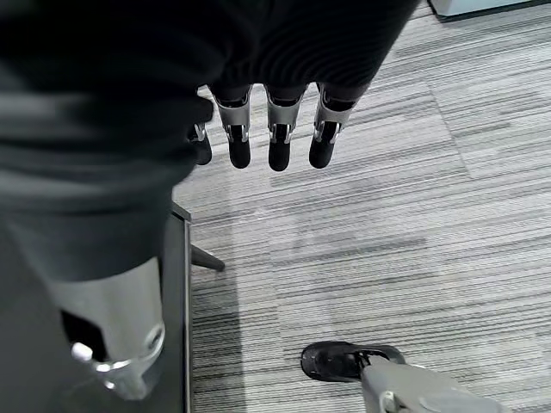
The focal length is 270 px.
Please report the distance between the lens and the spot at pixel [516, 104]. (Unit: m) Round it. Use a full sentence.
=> The camera sees the spot at pixel [516, 104] at a depth of 0.63 m.
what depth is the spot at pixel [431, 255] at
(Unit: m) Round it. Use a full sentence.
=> The spot at pixel [431, 255] lies at roughly 0.55 m from the camera.
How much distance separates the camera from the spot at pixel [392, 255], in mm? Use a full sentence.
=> The spot at pixel [392, 255] lies at roughly 568 mm from the camera.
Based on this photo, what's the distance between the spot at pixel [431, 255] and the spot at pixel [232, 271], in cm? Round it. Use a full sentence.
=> The distance separating the spot at pixel [431, 255] and the spot at pixel [232, 271] is roughly 42 cm.
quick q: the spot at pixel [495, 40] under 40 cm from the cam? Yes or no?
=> no
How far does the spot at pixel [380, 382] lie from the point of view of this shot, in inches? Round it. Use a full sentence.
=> The estimated depth of the spot at pixel [380, 382] from the camera is 12 in.
